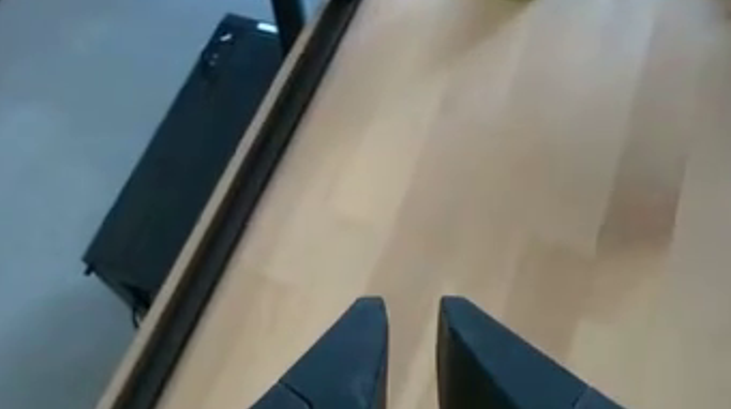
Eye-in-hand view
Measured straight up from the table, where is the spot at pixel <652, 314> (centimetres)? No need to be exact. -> approx. 0 cm
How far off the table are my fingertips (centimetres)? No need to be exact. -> approx. 35 cm
